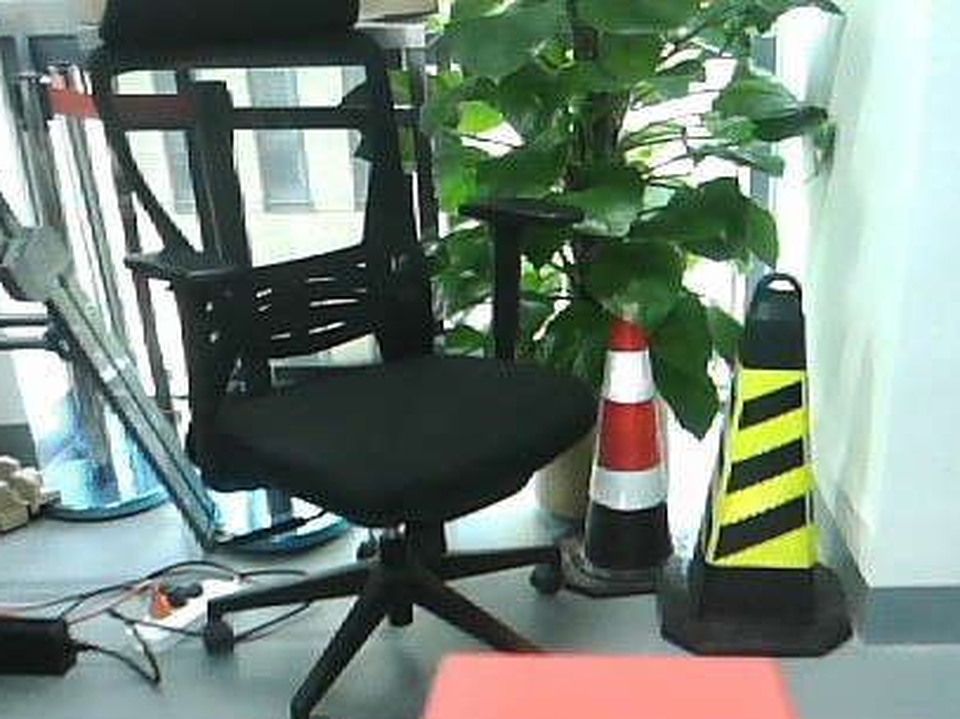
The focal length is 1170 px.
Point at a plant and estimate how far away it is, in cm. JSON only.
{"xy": [621, 107], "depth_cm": 209.1}
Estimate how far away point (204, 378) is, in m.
1.62
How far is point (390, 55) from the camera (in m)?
2.02
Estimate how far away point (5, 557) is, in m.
2.39
